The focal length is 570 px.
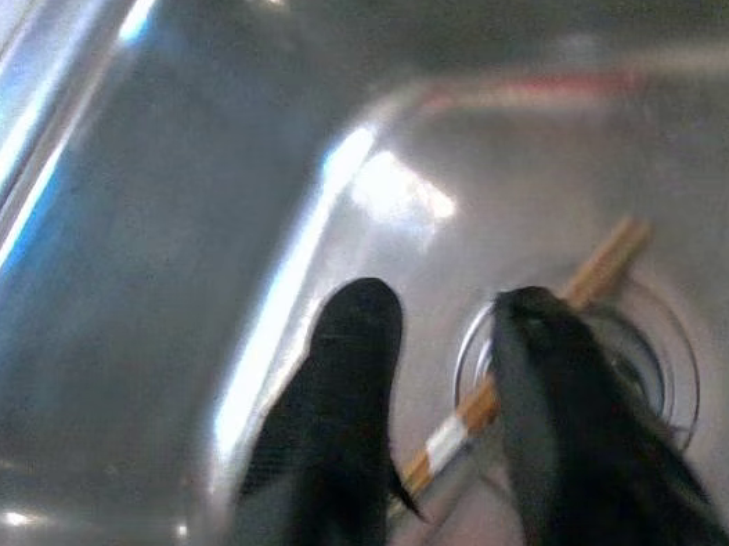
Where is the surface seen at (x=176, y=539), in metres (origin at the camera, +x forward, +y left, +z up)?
(0.271, 0.089, -0.127)

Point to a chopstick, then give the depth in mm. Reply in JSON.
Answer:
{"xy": [602, 266], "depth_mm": 228}

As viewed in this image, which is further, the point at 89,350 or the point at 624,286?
the point at 89,350

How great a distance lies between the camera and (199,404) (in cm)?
30.3

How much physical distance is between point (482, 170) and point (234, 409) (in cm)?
18.5

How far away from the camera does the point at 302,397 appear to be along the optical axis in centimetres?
6.9

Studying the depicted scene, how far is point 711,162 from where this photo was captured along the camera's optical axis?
0.703ft

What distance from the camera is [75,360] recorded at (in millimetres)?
264

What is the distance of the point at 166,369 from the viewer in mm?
292

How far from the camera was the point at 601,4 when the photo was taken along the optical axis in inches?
8.62

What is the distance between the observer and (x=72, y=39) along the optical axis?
284 millimetres

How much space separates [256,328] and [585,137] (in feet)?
0.657

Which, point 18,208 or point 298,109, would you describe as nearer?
point 18,208

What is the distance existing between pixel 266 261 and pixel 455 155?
12.2cm

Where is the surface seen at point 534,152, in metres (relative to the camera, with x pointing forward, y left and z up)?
(0.271, -0.084, 0.059)

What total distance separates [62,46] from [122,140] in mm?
68

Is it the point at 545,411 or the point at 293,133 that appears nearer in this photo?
the point at 545,411

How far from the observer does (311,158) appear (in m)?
0.325
